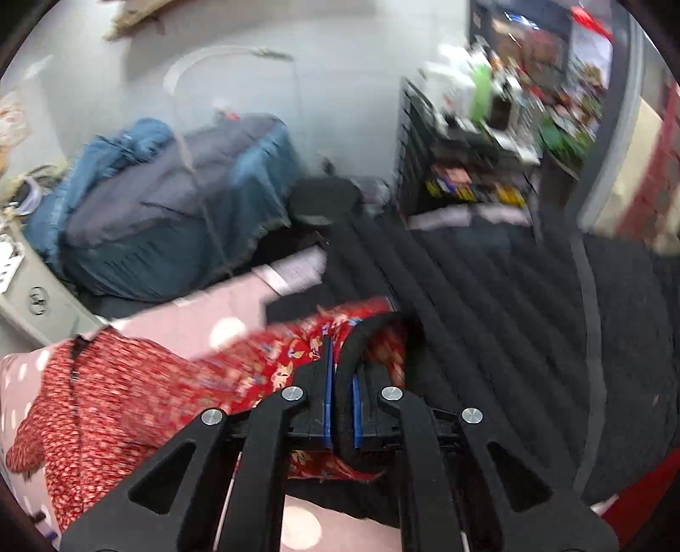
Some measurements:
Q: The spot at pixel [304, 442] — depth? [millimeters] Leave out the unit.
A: 65
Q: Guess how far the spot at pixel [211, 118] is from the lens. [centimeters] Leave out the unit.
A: 100.9
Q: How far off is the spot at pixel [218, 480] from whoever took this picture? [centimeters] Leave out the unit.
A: 4.8
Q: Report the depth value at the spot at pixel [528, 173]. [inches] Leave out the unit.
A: 22.5
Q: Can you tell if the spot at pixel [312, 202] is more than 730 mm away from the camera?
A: yes
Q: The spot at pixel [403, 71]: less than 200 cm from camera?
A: yes
